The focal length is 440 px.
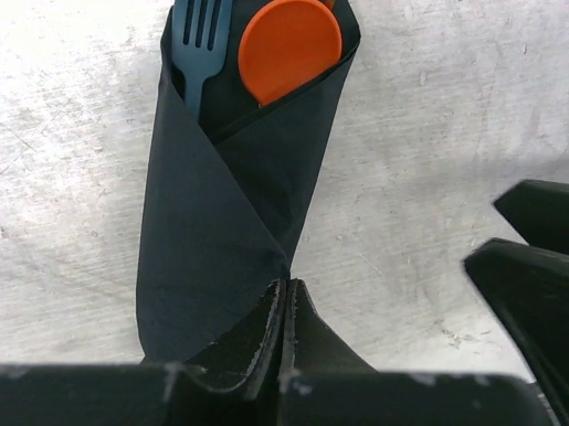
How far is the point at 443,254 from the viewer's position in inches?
9.38

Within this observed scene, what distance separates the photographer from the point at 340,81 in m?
0.192

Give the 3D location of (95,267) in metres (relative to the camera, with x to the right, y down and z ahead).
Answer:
(-0.088, 0.026, 0.205)

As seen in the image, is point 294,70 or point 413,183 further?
point 413,183

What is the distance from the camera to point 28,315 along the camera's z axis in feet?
0.679

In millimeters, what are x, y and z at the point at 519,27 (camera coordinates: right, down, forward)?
(111, -88, 203)

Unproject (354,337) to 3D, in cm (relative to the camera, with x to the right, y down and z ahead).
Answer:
(4.0, 7.2, 24.7)

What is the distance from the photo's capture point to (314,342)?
8.9 centimetres

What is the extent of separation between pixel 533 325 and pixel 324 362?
2.61 inches

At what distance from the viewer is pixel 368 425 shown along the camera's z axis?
0.030m

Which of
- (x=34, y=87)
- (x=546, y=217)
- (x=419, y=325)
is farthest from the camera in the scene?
(x=419, y=325)

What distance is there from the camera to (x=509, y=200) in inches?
5.99

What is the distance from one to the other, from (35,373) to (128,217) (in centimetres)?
17.4

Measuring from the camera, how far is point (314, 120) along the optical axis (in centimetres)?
19.4

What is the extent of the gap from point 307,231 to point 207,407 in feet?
0.587

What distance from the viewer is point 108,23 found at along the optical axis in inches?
6.85

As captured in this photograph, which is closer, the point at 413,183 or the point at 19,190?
the point at 19,190

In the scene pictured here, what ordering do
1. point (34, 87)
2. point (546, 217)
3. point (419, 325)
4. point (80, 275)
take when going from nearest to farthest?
1. point (546, 217)
2. point (34, 87)
3. point (80, 275)
4. point (419, 325)

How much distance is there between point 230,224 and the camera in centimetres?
19.0

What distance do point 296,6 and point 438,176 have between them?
0.109 m

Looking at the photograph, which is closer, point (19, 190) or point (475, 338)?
point (19, 190)

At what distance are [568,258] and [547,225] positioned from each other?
0.047 m
